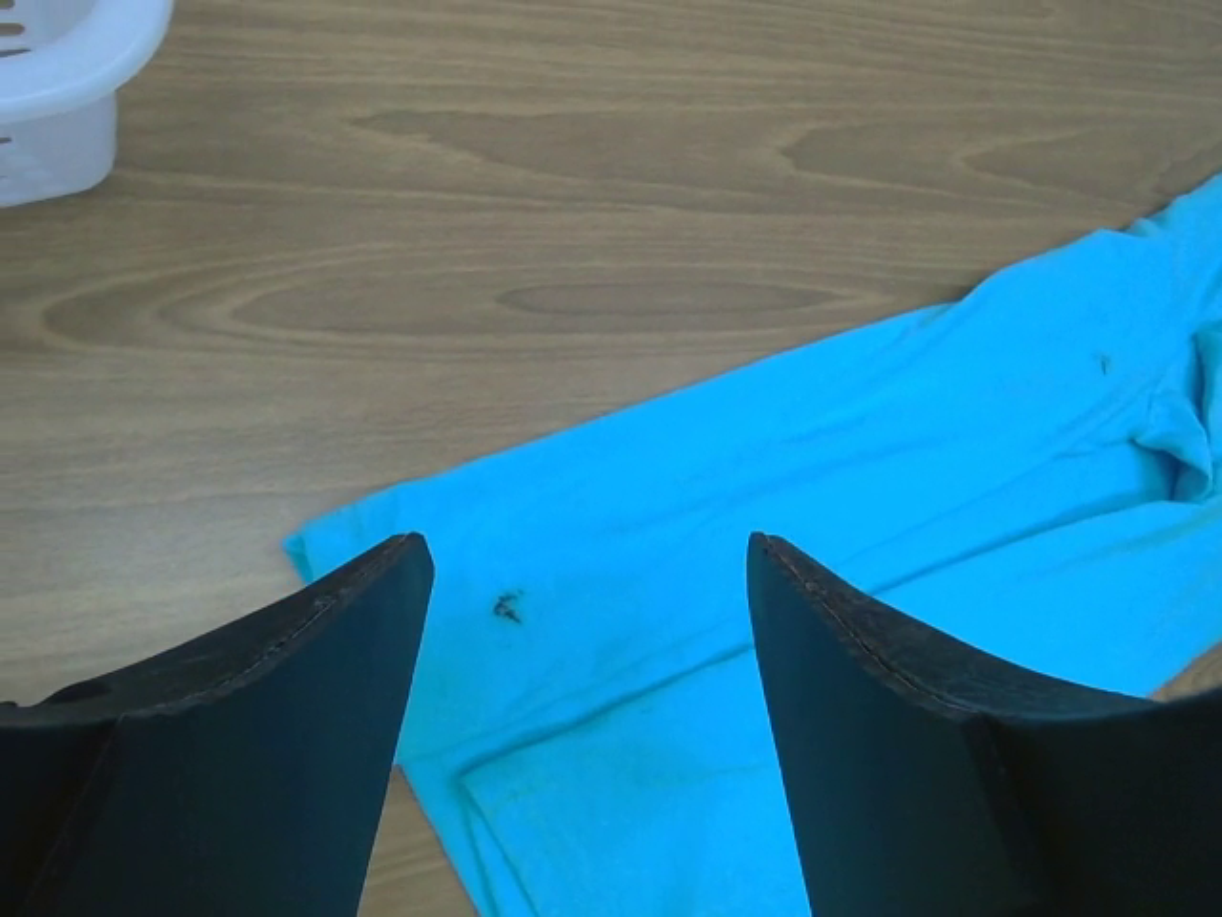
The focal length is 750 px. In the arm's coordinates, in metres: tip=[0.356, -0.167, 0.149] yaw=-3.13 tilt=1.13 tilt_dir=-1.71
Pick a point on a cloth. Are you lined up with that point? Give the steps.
Cloth: pixel (999, 459)
Where the gripper would land if it went straight down: (492, 590)
Gap right in the picture ≈ 0.234 m
Gap up in the picture ≈ 0.063 m
Picture right, in the arm's axes = (cos(yaw), sin(yaw)) = (cos(-3.13), sin(-3.13)) = (-1.000, -0.012)
Picture up, in the arm's axes = (-sin(yaw), cos(yaw)) = (0.012, -1.000)
Move = gap right × picture right + gap up × picture up = 0.234 × (-1.000, -0.012) + 0.063 × (0.012, -1.000) = (-0.233, -0.066) m
Goal = tip + move = (0.356, -0.167) + (-0.233, -0.066) = (0.123, -0.233) m
Length of the move = √((-0.233)² + (-0.066)²) = 0.242 m
Lined up (within 0.02 m)? 0.242 ≥ 0.02, so no
